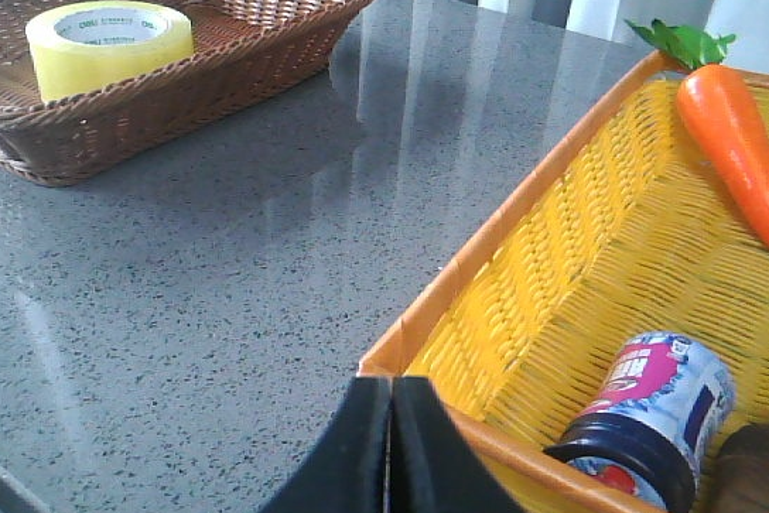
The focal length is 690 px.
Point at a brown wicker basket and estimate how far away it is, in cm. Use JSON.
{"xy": [245, 20], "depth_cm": 67.9}
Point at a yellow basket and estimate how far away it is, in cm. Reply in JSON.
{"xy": [618, 242], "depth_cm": 41.8}
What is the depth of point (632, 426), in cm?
24.3
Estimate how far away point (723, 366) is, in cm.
27.8
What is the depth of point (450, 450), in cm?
8.8
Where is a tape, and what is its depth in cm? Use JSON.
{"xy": [91, 44], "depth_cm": 48.4}
